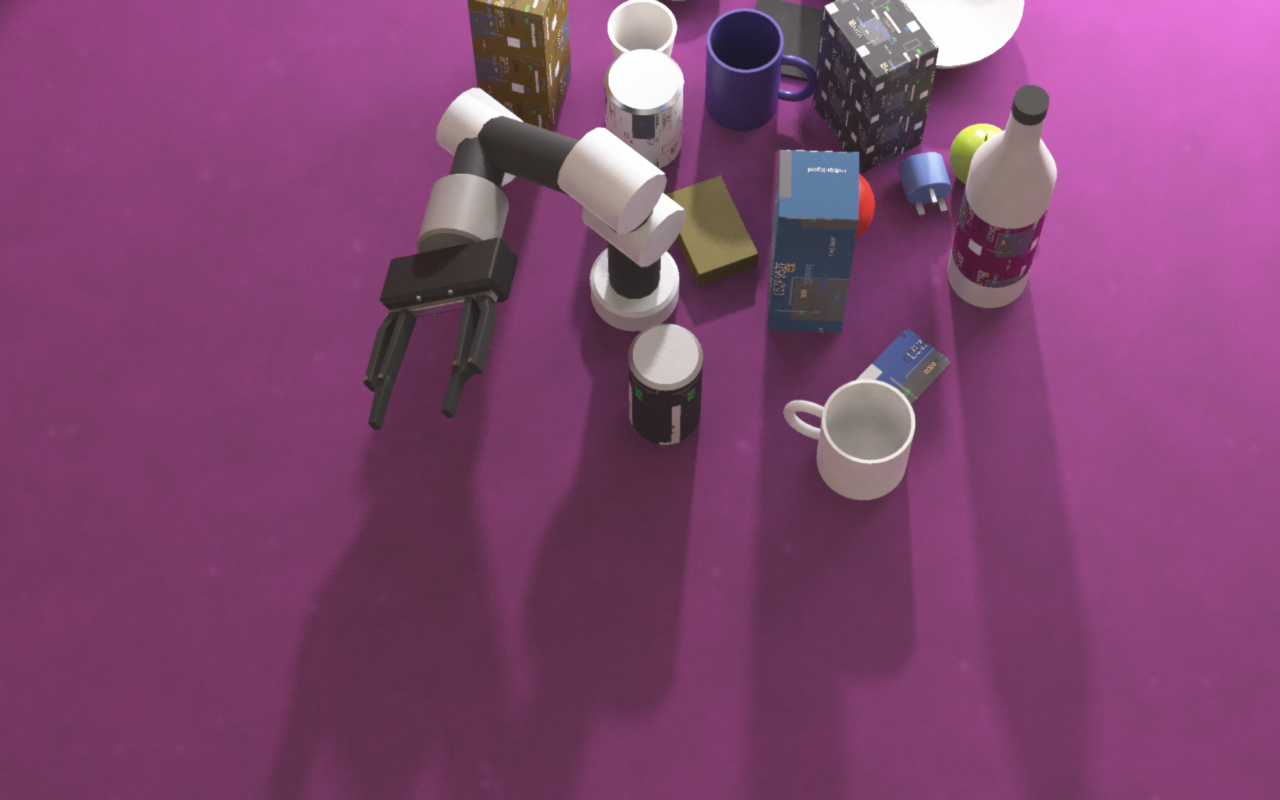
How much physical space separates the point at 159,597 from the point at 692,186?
63.2cm

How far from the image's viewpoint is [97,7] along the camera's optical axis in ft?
8.052

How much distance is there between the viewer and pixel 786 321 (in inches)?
89.45

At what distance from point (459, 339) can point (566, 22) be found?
15.96 inches

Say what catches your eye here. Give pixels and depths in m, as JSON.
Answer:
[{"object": "mug", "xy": [860, 437], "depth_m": 2.237}, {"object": "card", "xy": [907, 365], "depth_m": 2.273}]

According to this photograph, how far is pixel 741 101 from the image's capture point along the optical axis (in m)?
2.338

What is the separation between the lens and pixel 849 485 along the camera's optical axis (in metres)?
2.191

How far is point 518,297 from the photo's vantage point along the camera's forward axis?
90.83 inches

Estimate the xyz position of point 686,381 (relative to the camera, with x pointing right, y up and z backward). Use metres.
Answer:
(0.041, 0.016, -2.134)

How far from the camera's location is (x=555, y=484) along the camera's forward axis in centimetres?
222.2

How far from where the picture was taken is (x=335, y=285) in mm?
2314

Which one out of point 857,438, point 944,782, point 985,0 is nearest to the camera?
point 944,782

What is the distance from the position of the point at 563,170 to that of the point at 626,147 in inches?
2.27

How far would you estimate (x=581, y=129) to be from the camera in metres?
2.388

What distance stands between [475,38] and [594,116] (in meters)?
0.175

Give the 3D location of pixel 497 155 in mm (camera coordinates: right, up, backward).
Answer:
(-128, 219, -2178)

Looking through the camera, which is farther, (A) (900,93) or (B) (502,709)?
(A) (900,93)
